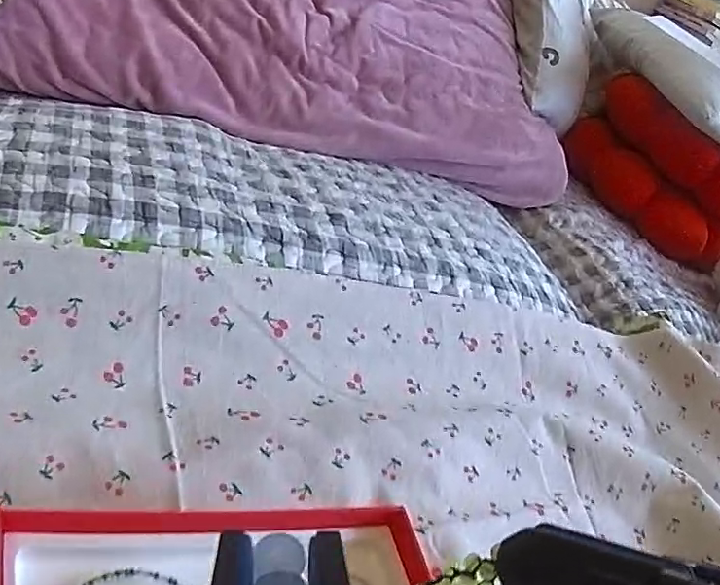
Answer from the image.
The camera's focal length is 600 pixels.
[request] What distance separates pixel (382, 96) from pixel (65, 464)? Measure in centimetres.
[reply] ~52.7cm
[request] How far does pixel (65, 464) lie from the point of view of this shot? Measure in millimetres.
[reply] ~249mm
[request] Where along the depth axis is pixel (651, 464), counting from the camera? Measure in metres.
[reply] ~0.424m
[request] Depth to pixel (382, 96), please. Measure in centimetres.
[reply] ~64.9cm
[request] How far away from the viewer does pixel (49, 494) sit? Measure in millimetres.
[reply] ~236mm
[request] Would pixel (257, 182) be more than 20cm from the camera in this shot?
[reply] Yes
